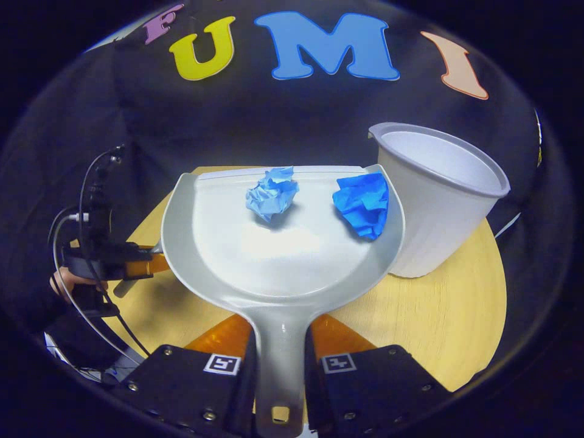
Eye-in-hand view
(1) How much extra distance from the camera does the surface at <236, 109> have compared with the surface at <175, 355> in meters? Format: JSON
Solution: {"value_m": 0.422}
(2) Report the depth value at the surface at <151, 313>. Give it in meters. Format: JSON
Solution: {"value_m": 0.281}
(3) Say how much deeper the surface at <331, 236> sits than the surface at <300, 340>. Give it in meters. Format: JSON
Solution: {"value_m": 0.071}
